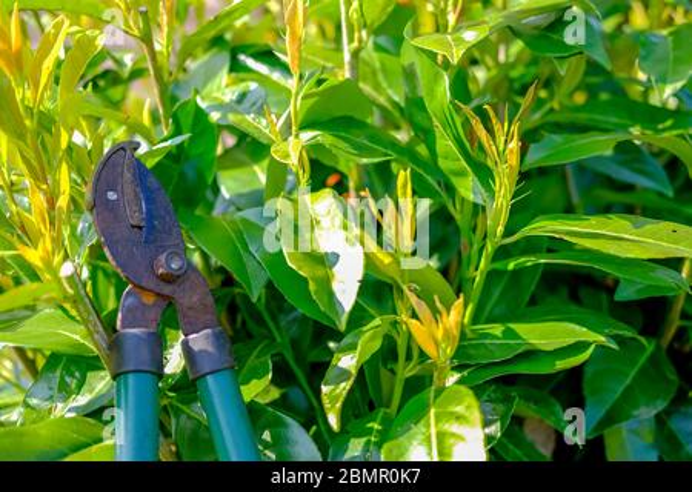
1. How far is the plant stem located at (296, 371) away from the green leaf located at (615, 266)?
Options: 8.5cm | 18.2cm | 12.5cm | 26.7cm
26.7cm
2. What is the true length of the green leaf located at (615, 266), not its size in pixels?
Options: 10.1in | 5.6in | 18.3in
5.6in
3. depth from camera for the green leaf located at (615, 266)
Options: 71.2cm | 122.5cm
122.5cm
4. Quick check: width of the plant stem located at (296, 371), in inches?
0.2in
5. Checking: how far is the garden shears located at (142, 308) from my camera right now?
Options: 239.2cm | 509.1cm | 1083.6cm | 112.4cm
112.4cm
